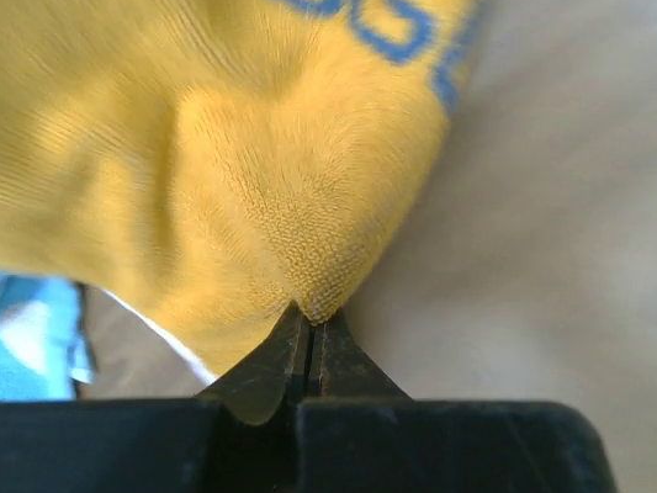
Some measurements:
larger camera distance the surface at 626,460 or the surface at 582,131	the surface at 626,460
range offset the surface at 111,31 behind the surface at 84,449	121 mm
the surface at 412,339 observed depth	170 mm
the surface at 190,154 z-depth	160 mm
range to the surface at 208,160	153 mm
point-to-point distance the surface at 412,339–the surface at 582,131	85 mm
measured distance the surface at 208,160 to the surface at 111,31	51 mm
